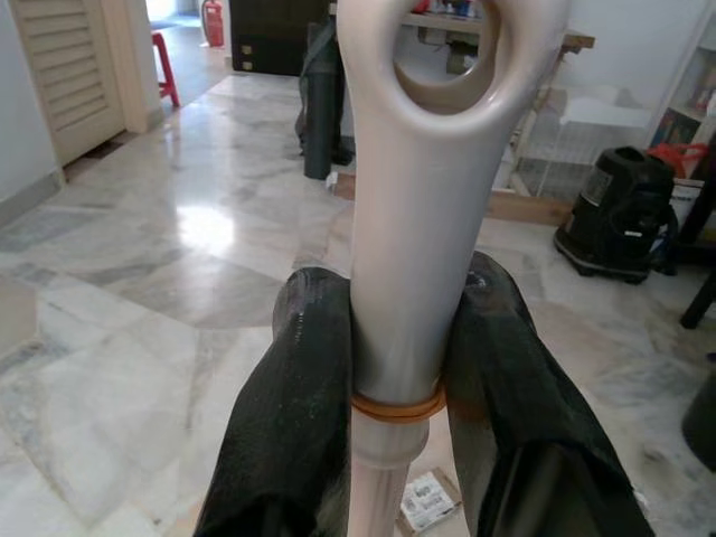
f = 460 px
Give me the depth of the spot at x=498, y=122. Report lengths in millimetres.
From the lens, the spot at x=498, y=122 is about 62 millimetres away.

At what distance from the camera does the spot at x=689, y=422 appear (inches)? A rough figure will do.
From the lens, the spot at x=689, y=422 is about 41 inches away.

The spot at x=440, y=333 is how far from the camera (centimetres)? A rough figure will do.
The estimated depth of the spot at x=440, y=333 from the camera is 8 centimetres.

